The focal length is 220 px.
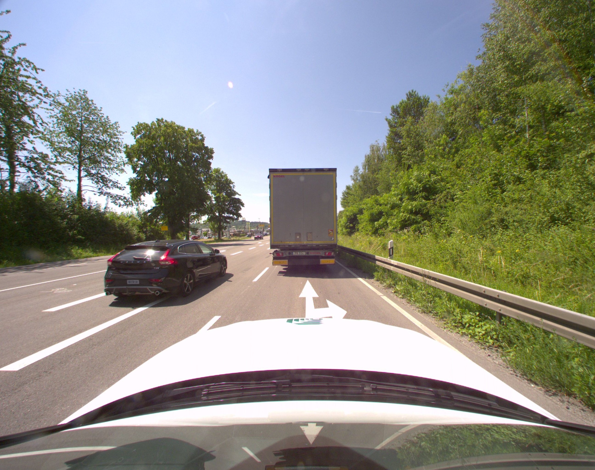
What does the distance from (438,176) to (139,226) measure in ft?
128

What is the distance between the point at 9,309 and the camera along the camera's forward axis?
4.72 metres

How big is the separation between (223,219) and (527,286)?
2370 inches

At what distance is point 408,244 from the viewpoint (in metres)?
12.6

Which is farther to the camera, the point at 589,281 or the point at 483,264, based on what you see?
the point at 483,264

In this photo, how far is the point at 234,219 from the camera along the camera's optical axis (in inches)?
2388

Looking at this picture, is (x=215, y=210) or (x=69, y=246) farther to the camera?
(x=215, y=210)

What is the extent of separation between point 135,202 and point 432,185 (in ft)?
98.7

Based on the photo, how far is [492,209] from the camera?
931cm

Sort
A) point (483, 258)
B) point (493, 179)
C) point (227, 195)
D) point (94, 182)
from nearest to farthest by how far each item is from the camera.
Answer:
point (483, 258)
point (493, 179)
point (94, 182)
point (227, 195)

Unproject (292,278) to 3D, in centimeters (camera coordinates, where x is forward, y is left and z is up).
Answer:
(766, 31, -153)

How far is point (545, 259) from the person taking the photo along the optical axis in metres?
5.28

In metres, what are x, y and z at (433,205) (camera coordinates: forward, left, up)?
(14.32, -8.50, 1.83)

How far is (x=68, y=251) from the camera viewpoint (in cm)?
1846

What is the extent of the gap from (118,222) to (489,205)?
34838 mm

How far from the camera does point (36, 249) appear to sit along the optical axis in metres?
16.9

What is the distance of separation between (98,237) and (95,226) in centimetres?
125

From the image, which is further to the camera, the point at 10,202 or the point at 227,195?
the point at 227,195

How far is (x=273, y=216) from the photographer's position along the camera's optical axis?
8.48 metres

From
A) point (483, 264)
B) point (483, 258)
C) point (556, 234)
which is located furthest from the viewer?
point (483, 258)

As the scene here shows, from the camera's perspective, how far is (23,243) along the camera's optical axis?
651 inches

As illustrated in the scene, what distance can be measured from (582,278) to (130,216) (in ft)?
135

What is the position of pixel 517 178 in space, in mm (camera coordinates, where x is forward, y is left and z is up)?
(9773, -9464, 2401)
